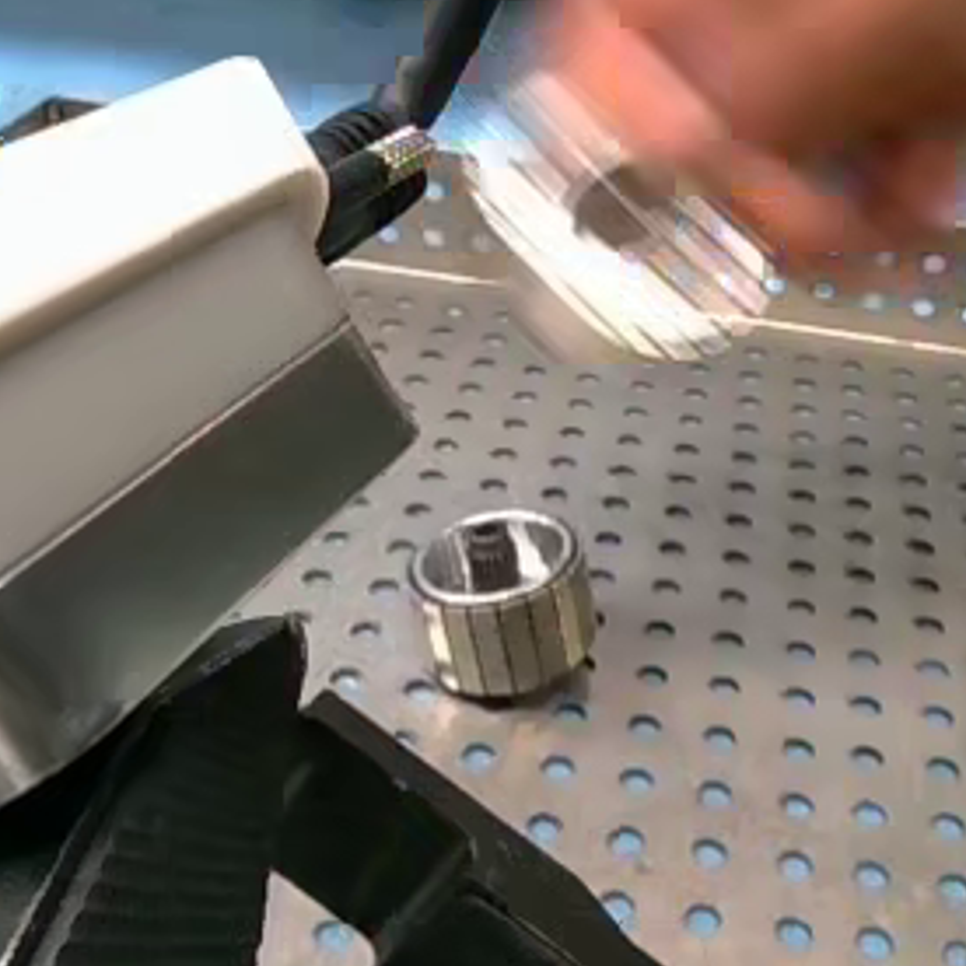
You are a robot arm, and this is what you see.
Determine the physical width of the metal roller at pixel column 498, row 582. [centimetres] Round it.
It measures about 3 cm.
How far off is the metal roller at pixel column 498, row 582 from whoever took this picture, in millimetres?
The depth is 264 mm.
